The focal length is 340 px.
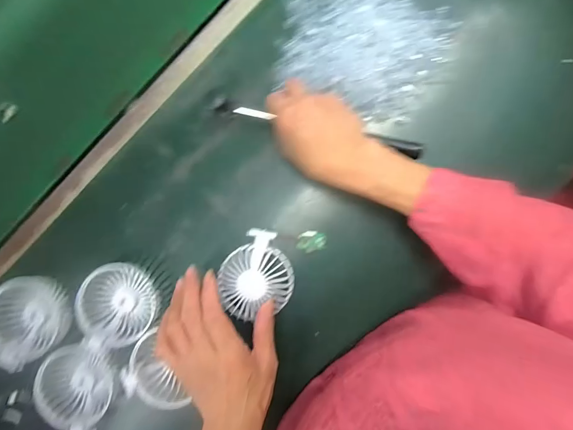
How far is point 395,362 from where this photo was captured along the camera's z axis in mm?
301

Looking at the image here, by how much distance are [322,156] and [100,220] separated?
27.8 cm

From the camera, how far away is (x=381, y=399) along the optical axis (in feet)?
0.927

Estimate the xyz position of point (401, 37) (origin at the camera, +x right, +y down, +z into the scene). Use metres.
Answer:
(0.132, -0.205, 0.393)

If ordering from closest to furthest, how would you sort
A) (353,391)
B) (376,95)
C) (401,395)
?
(401,395) → (353,391) → (376,95)

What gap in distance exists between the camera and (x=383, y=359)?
31.4cm

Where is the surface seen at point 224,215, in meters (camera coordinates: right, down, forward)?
(-0.076, 0.001, 0.419)

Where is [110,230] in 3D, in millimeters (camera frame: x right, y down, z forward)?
(-212, 19, 413)

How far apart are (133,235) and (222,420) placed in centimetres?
23.3

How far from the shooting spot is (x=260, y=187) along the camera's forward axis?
1.371ft

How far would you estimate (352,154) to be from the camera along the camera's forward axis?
13.02 inches

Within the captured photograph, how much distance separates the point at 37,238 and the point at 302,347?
35.4cm

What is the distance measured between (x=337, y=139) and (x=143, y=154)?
0.240 metres

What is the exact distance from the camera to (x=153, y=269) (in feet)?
1.363

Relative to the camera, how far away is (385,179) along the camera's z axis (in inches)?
12.77

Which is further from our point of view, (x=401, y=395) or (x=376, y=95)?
(x=376, y=95)

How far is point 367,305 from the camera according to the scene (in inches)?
15.80

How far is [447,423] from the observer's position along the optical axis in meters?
0.231

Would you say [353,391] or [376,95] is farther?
[376,95]

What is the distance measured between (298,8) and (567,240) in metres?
0.367

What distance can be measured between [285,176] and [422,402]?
26.8 cm

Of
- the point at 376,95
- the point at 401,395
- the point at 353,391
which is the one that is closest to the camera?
the point at 401,395

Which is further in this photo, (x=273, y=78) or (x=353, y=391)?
(x=273, y=78)
